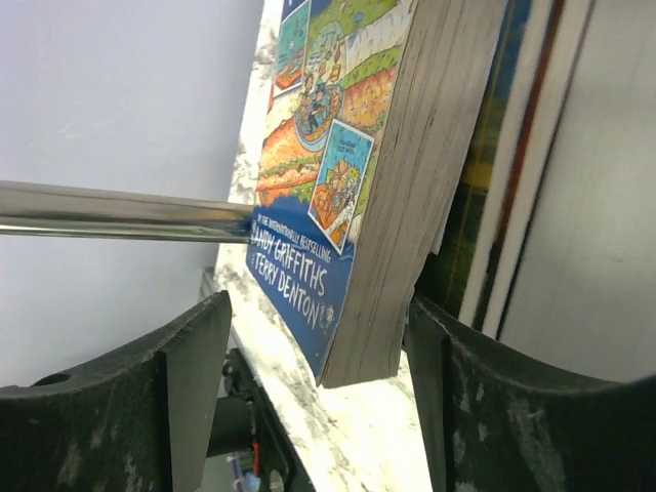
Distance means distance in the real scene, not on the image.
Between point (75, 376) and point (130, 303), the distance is 64.7 centimeters.
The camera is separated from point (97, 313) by 63.6 centimeters.
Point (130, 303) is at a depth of 65.6 centimeters.
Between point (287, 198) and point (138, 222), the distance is 8.9 centimeters.
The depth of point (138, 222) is 21.4 centimeters.
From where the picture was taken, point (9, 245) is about 53.3 centimeters away.
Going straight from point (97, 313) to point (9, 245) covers 16.0 centimeters.
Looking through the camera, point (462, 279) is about 12.9 centimeters away.
